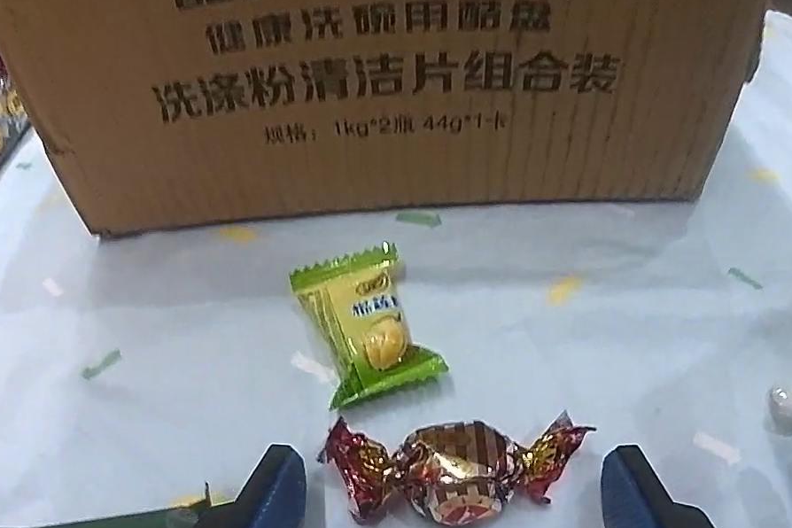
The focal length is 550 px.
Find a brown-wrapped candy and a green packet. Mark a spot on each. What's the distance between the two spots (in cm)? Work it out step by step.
Brown-wrapped candy: at (458, 472), depth: about 11.1 cm
Green packet: at (350, 292), depth: about 14.2 cm
Offset in the image plane: about 4.8 cm
Depth offset = 14.2 - 11.1 = 3.1 cm
Straight-line distance = sqrt(offset in the image plane^2 + depth offset^2) = sqrt(4.8^2 + 3.1^2) = 5.7 cm
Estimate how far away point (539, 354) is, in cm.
14.5
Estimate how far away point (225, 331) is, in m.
0.150
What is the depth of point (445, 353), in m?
0.146
